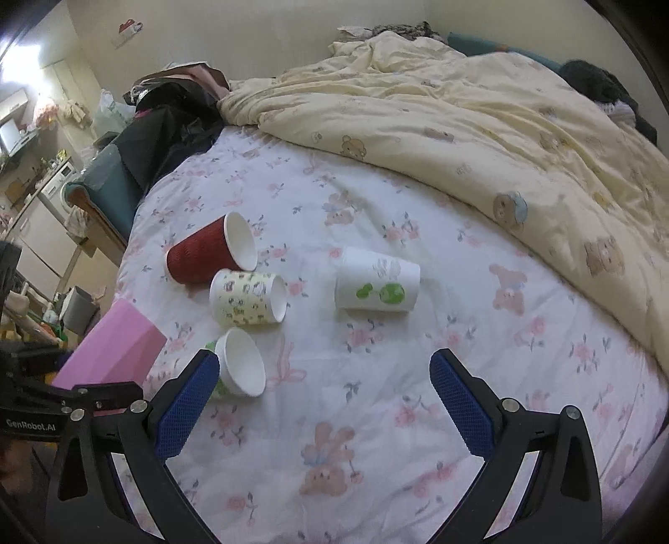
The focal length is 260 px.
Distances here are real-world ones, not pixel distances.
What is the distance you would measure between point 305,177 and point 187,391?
1.483 feet

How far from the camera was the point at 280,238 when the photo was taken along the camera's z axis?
384mm

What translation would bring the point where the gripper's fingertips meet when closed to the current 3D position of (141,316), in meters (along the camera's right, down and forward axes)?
(-0.134, -0.008, 0.022)

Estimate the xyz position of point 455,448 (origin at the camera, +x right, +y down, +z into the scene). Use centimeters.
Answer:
(11.9, 15.5, 17.4)

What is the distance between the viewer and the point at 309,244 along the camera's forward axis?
366 millimetres

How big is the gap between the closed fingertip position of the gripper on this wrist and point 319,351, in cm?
14.4

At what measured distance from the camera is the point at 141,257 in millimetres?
417

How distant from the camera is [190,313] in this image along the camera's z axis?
1.092 ft

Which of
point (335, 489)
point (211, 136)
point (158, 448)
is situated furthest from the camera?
point (211, 136)

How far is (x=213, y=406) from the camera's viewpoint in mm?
252

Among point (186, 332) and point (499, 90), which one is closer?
point (186, 332)

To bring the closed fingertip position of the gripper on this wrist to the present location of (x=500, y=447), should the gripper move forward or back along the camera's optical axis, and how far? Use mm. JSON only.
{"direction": "back", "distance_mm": 83}

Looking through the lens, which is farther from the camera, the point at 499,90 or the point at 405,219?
the point at 499,90

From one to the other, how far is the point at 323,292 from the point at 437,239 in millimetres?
158

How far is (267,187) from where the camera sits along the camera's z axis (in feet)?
1.535

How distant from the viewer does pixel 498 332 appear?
0.221 meters

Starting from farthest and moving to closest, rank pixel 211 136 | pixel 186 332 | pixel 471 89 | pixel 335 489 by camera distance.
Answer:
pixel 211 136 → pixel 471 89 → pixel 186 332 → pixel 335 489

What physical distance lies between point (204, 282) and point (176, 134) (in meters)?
0.797

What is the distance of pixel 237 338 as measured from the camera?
24.3 centimetres

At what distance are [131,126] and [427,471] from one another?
1.021 meters

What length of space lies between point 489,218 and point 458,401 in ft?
1.024

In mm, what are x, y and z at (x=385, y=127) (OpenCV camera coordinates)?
(105, -258, 378)

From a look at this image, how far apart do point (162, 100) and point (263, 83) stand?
1.467ft

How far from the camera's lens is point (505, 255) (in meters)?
0.264

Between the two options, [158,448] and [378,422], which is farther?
[378,422]

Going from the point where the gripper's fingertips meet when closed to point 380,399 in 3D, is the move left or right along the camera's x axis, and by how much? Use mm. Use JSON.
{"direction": "right", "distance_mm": 53}

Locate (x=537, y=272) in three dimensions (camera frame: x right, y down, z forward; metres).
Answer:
(0.262, -0.007, 0.237)
